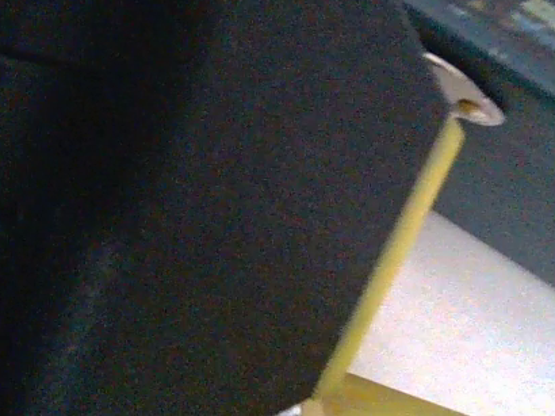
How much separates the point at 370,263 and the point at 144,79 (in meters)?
0.035

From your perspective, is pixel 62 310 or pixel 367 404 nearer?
pixel 62 310

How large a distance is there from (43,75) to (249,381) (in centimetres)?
3.7

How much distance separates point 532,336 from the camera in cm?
14.1

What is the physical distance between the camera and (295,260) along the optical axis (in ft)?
0.172

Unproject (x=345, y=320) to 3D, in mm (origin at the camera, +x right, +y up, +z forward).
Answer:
(8, -13, 63)

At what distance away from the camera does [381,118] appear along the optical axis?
0.050m

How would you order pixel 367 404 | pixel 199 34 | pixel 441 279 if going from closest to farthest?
1. pixel 199 34
2. pixel 367 404
3. pixel 441 279

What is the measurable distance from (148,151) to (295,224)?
0.018 metres

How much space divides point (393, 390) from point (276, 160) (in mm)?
52

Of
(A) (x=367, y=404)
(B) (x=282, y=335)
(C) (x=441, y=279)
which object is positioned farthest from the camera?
(C) (x=441, y=279)

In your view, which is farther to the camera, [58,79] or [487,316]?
[487,316]

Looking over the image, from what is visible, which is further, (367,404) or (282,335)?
(367,404)

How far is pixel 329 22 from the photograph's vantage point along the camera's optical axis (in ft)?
0.135

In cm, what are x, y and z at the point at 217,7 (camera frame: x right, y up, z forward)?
(-0.4, 1.3, 3.5)

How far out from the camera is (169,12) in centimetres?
3.6

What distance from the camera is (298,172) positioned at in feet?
0.155

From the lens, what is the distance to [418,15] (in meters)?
0.068

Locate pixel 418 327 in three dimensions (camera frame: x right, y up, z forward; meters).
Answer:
(0.035, -0.030, 0.139)

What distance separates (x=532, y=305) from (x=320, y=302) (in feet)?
0.339

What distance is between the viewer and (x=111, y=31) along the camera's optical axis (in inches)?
1.45

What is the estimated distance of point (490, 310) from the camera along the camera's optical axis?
141 mm
